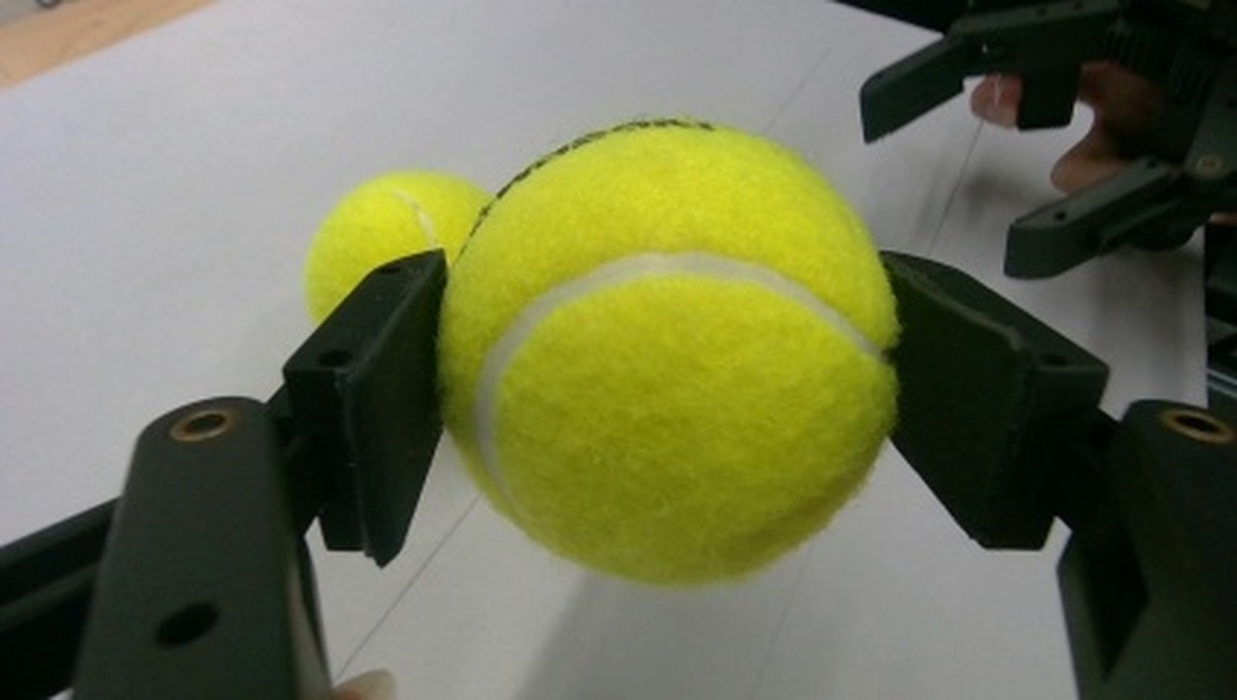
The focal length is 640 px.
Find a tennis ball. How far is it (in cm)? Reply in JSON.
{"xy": [666, 331], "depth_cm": 7.5}
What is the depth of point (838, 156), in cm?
31.0
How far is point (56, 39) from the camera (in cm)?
35.3
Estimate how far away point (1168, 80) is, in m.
0.204
